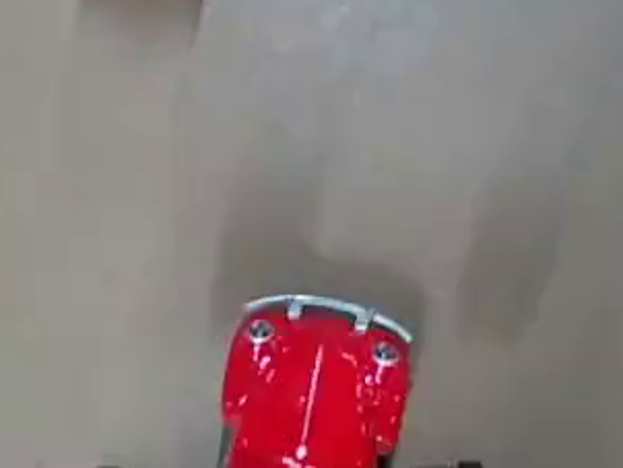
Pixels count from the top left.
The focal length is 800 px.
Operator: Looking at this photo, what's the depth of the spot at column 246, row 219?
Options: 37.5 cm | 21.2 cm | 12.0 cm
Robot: 21.2 cm
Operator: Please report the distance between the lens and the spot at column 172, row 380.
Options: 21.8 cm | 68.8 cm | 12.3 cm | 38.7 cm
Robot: 21.8 cm
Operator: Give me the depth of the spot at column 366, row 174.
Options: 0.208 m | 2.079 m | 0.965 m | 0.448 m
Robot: 0.208 m
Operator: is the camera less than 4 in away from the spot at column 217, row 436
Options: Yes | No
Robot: No
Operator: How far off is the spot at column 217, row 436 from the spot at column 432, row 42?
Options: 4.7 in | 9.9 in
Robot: 4.7 in
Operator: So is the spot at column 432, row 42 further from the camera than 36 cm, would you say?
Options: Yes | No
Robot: No
